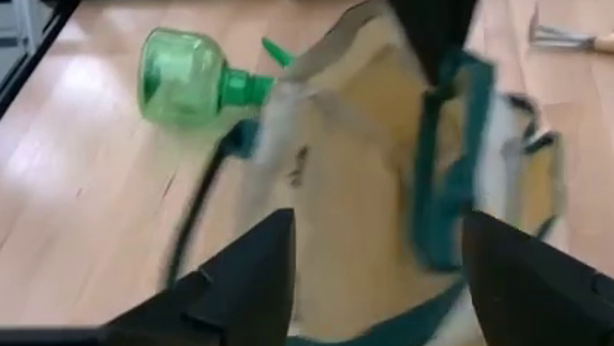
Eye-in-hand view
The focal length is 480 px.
[request] I'm trying to tell which is farther from the camera, point (286, 310) or point (337, 8).
[reply] point (337, 8)
[request] Compared with point (44, 38), is point (466, 233) closer to the camera?
[reply] yes
[request] Find the distance between point (119, 291) and the camera. Measure in inches. No need to be exact.
[reply] 16in
[request] Tell me the distance between point (337, 8) and point (49, 106). Measure in inches. No need to be exact.
[reply] 13in
[request] distance from camera to point (74, 49) in inches? No need to be exact.
[reply] 23in
